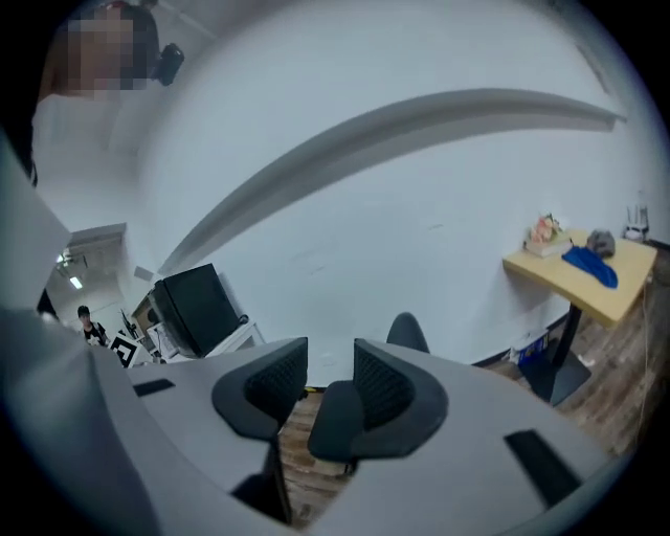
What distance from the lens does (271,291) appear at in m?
0.955

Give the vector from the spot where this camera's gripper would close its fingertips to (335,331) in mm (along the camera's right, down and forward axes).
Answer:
(24, 349, 802)

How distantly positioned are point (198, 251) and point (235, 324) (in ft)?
2.240

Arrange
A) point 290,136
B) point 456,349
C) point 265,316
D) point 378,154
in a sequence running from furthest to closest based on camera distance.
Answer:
point 265,316
point 456,349
point 378,154
point 290,136

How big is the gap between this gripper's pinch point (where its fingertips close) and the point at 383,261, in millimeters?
685

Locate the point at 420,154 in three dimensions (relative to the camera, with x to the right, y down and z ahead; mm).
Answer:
(396, -499, 573)

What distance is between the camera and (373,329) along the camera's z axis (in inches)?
33.22

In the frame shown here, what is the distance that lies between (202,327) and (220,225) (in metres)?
0.672

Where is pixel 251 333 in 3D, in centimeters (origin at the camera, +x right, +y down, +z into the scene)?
(-58.5, 49.7, 101.5)

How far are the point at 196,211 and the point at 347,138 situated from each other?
949 millimetres

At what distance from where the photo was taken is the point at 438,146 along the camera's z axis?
1.766 feet

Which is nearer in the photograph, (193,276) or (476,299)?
(476,299)

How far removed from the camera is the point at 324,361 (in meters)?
0.998

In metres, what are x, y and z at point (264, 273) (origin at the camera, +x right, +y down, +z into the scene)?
(-0.427, 0.056, 0.937)

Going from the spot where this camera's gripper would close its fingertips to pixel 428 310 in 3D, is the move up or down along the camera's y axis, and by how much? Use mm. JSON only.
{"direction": "down", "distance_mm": 187}

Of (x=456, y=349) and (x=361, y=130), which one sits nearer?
(x=361, y=130)

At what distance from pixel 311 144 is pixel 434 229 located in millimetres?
662

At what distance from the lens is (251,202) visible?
2.744 ft

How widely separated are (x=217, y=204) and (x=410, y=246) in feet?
3.329

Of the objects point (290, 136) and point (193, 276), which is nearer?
point (290, 136)

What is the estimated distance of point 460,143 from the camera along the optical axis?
1.653ft

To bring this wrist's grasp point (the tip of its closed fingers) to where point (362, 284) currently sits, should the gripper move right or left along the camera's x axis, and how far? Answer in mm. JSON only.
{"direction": "right", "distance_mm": 160}

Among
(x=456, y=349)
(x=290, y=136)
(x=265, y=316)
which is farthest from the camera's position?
(x=265, y=316)

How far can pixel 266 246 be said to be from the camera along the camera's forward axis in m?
0.883

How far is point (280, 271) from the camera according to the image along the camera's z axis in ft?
2.955

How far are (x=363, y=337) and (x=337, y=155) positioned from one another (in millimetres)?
987

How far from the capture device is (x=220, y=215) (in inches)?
33.37
